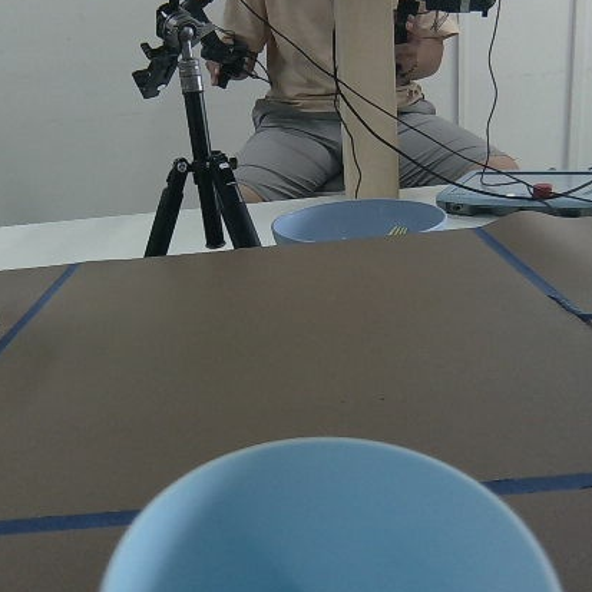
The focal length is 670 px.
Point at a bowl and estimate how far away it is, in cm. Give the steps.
Location: (366, 218)
Edge pixels: (271, 227), (442, 210)
Span in pixels = sqrt((442 - 271)^2 + (227 - 210)^2) = 172 px
Physical span ≈ 19.7 cm
Distance from the camera = focal length * physical span / span in pixels = 670 * 19.7 / 172 = 76.7 cm
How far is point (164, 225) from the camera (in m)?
0.709
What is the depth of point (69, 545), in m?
0.276
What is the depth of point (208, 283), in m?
0.575
